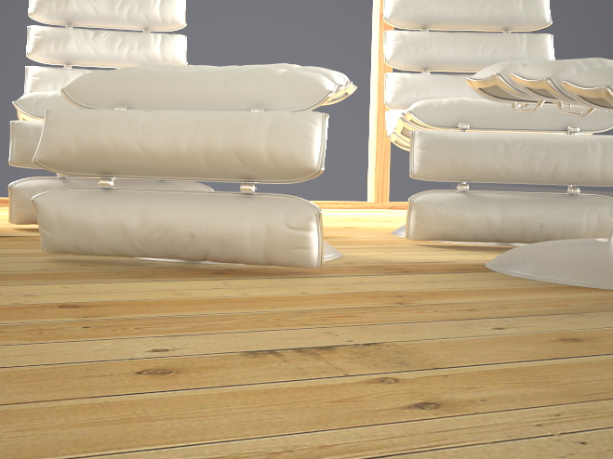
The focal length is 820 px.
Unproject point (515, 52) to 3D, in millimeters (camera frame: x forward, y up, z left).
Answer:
(2739, 587, -691)

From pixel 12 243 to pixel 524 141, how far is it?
1.27m

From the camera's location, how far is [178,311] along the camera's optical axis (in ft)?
3.66

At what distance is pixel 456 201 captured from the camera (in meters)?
2.14

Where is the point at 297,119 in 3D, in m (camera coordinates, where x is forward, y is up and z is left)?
(1.48, 0.20, 0.02)

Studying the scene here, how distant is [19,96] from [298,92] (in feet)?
6.60

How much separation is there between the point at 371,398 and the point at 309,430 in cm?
11

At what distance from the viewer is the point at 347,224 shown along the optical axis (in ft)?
9.44

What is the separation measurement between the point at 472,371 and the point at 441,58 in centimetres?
204

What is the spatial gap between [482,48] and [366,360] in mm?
2064

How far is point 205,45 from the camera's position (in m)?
3.54

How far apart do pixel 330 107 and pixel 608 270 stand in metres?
2.43

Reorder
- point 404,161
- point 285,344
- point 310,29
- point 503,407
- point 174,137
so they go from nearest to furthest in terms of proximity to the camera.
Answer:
point 503,407, point 285,344, point 174,137, point 310,29, point 404,161

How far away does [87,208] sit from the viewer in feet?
5.03

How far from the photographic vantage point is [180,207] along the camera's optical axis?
1.51 m

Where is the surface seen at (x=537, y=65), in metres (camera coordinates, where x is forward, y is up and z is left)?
(1.57, 0.31, -0.43)

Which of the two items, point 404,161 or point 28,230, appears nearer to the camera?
point 28,230

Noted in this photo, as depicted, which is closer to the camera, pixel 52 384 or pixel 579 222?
pixel 52 384

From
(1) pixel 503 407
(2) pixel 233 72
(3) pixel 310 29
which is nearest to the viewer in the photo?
(1) pixel 503 407

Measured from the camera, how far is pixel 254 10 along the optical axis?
11.9 feet

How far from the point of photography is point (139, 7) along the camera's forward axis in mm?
2908

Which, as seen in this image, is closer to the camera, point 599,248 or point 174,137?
point 174,137

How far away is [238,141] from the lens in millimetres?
1470
